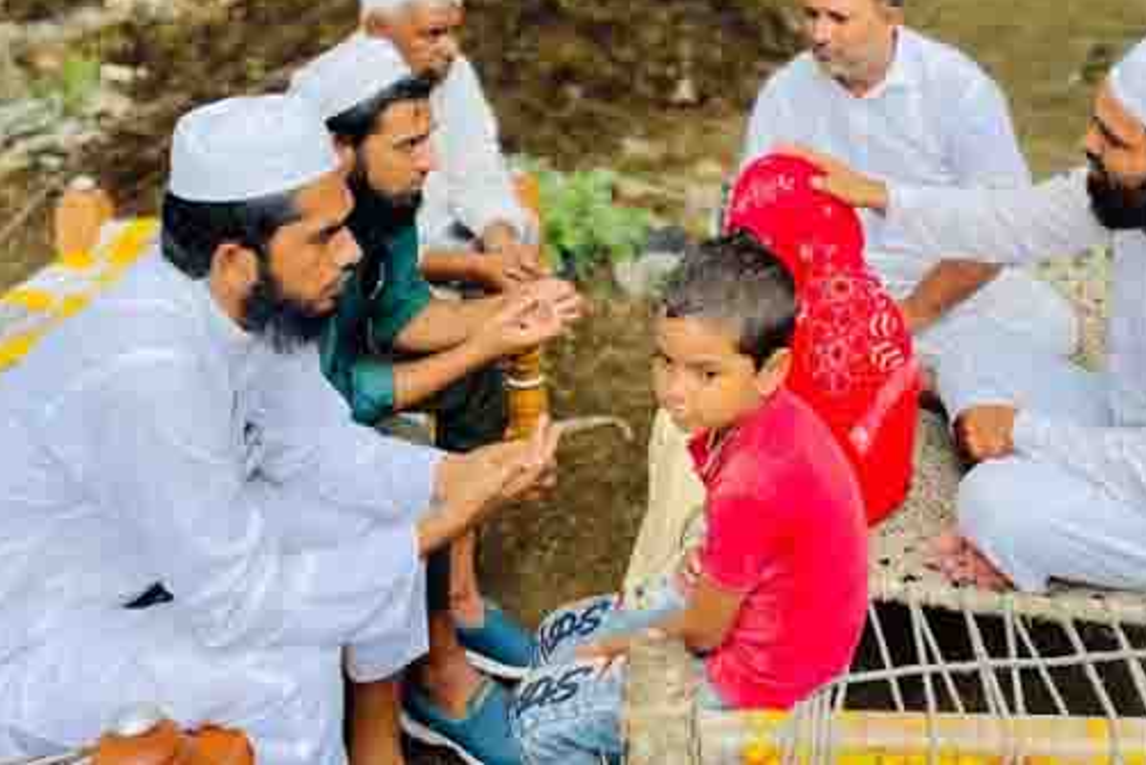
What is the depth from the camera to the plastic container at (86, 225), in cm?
392.8
